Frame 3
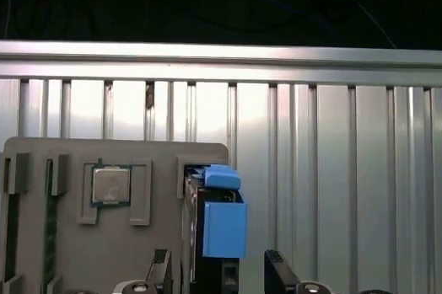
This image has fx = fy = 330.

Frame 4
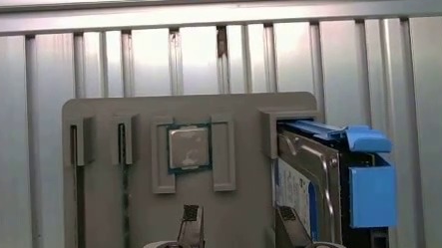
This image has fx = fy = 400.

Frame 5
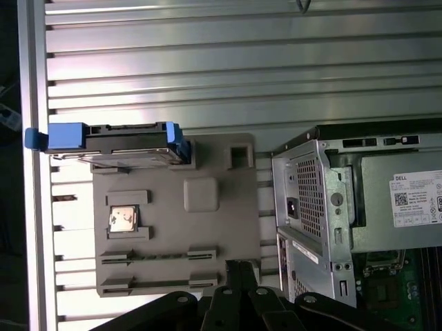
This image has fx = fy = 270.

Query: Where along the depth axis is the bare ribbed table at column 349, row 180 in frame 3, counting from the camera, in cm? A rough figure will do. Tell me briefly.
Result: Roughly 33 cm from the viewpoint.
